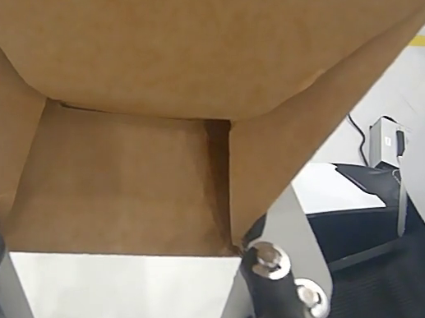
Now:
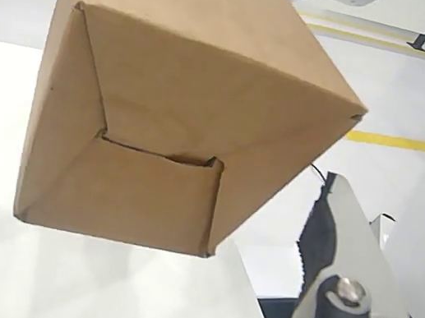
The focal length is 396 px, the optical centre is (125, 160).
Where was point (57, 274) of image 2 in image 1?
hidden
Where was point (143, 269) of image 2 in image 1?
hidden
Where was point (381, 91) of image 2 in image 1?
out of view
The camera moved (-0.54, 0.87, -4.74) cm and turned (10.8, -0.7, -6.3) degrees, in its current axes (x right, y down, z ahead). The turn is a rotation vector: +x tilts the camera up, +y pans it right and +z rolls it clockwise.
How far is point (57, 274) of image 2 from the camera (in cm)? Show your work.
Match in image 1: hidden, so can't triangulate
Depth ≈ 35.9 cm
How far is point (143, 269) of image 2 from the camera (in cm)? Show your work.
Match in image 1: hidden, so can't triangulate
Depth ≈ 38.9 cm
